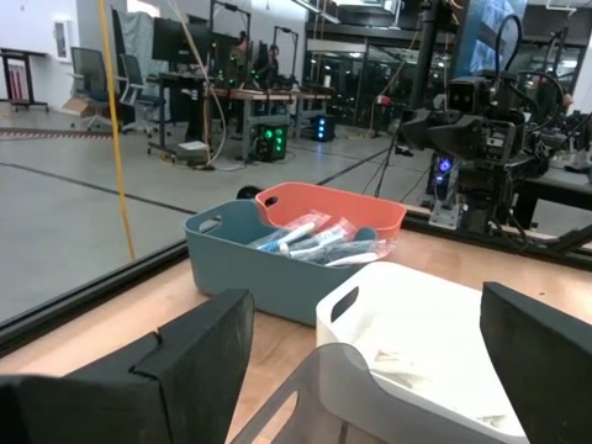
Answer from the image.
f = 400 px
### Has pixel [415, 416] got more than 20 centimeters of space between it and the camera?
yes

### Has pixel [407, 361] got more than 19 centimeters of space between it and the camera?
yes

### Has pixel [313, 318] got more than 80 centimeters of space between it and the camera?
no

